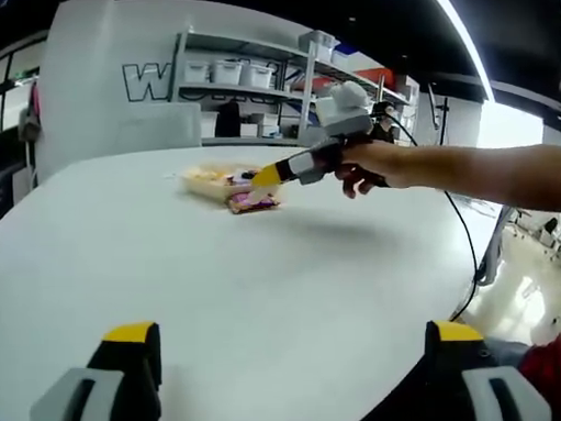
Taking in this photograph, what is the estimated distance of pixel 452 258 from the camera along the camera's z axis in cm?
27.1

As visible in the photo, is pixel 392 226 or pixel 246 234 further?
pixel 392 226

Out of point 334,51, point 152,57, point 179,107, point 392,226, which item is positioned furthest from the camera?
point 334,51

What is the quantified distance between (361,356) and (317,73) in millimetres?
3516

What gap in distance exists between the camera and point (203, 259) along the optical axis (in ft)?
0.758

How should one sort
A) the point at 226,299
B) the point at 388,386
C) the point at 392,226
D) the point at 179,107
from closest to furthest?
1. the point at 388,386
2. the point at 226,299
3. the point at 392,226
4. the point at 179,107

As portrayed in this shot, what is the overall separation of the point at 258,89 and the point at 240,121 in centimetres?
57.3

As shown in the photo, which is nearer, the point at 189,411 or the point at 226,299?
the point at 189,411

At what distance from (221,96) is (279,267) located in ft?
9.078

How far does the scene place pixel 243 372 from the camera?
119mm

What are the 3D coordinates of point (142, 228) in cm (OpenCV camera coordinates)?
(-19.2, 2.2, 27.9)

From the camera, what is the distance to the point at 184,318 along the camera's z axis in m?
0.154

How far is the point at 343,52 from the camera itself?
9.715ft

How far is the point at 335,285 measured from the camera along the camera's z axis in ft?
0.695

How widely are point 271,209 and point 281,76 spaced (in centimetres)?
290.2

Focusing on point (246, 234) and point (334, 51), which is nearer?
point (246, 234)

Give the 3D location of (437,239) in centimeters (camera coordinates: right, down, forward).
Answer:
(27.3, 4.6, 33.5)

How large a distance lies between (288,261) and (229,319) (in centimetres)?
10.2

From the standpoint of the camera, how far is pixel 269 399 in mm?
101

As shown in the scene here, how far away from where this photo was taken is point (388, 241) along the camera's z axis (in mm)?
311

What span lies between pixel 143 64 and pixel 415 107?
5189mm

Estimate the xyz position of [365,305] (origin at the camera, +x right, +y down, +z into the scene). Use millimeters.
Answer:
(76, 85, 187)

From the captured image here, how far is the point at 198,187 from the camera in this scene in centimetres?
39.2
